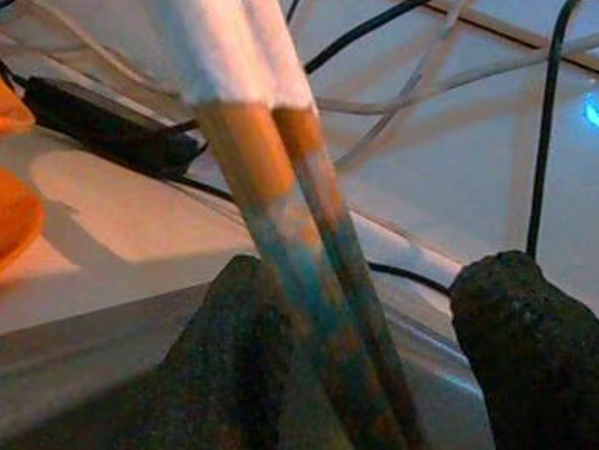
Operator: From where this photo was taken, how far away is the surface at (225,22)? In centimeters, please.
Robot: 6.3 centimeters.
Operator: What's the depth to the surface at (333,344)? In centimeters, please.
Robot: 8.0 centimeters.
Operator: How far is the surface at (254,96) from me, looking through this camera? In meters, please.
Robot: 0.066 meters.
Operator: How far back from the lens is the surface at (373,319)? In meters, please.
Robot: 0.087 meters.
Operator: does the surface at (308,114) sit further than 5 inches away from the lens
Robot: No.
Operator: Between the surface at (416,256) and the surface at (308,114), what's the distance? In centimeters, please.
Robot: 38.5 centimeters.
